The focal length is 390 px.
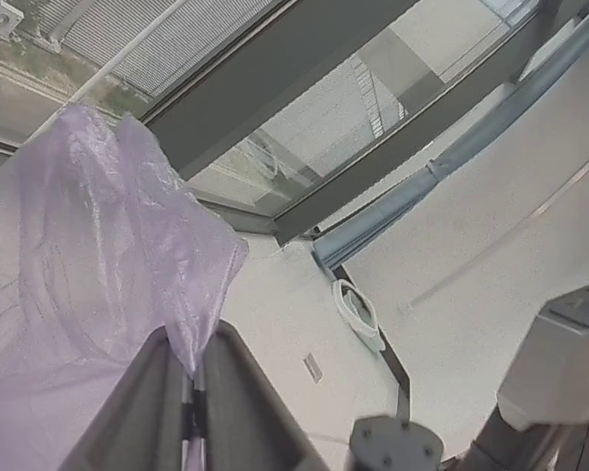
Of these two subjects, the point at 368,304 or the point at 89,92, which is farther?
the point at 368,304

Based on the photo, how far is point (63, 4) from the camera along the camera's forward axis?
433 millimetres

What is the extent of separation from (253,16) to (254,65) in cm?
10.0

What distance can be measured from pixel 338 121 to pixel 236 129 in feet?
2.679

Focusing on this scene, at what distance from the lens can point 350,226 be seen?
2658 millimetres

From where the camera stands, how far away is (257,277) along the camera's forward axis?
1588mm

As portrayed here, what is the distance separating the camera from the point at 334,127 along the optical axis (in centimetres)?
147.9

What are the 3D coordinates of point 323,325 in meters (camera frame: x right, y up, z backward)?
(0.149, -0.449, -2.046)

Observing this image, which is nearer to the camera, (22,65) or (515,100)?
(22,65)

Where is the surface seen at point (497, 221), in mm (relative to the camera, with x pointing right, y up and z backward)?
(1401, 40, -2704)

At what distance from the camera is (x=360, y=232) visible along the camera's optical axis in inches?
103.83

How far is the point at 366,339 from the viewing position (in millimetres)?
2617

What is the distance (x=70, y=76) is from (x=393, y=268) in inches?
101.92

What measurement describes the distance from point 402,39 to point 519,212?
1.976 m

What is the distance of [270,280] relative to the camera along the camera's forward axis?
67.66 inches

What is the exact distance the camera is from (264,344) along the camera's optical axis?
1.337 m

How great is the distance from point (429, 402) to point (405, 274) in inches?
34.08

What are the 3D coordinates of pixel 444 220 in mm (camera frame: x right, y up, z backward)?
(1036, 69, -2769)

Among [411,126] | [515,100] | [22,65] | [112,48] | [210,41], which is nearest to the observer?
[22,65]

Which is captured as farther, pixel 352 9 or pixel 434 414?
pixel 434 414

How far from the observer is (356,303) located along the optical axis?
2715 mm

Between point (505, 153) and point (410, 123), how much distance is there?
1.154m

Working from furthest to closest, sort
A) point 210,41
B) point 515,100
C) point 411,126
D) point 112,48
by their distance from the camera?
1. point 515,100
2. point 411,126
3. point 210,41
4. point 112,48
